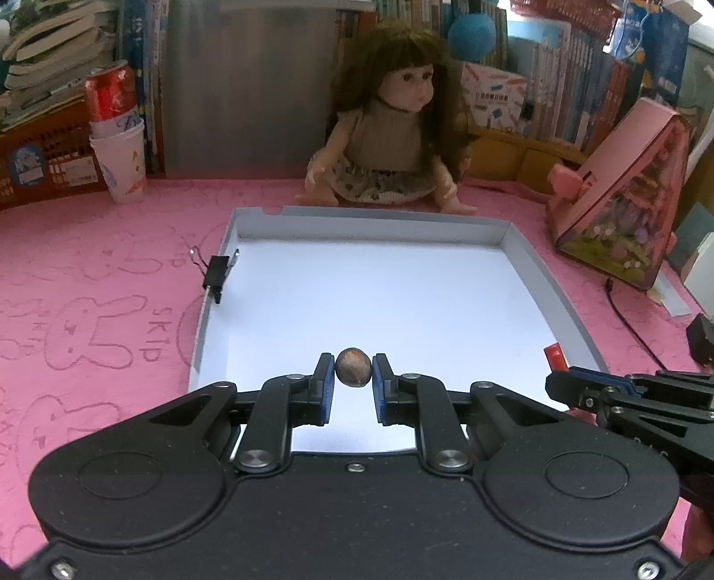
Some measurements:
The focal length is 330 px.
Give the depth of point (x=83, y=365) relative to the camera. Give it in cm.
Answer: 18.6 centimetres
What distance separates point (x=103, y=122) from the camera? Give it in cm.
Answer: 26.4 centimetres
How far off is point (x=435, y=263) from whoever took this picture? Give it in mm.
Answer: 324 millimetres
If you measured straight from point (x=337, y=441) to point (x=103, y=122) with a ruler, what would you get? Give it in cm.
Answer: 39.9 centimetres
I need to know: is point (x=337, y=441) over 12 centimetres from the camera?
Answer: yes
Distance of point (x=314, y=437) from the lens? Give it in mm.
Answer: 186 millimetres
